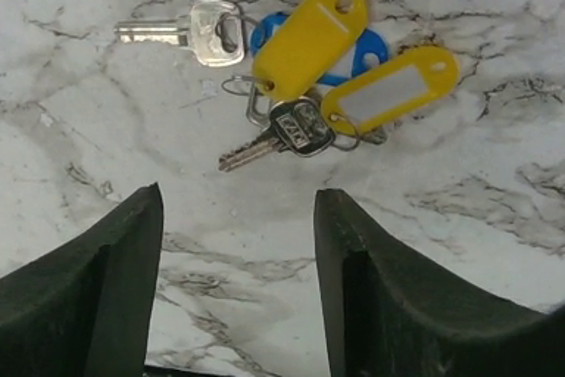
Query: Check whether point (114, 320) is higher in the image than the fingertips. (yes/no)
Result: No
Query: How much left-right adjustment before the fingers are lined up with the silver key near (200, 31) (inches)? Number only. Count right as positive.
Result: -0.6
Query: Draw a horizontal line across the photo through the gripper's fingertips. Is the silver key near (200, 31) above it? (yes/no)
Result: Yes
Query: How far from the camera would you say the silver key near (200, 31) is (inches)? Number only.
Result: 8.4
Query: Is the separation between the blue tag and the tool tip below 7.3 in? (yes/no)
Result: Yes
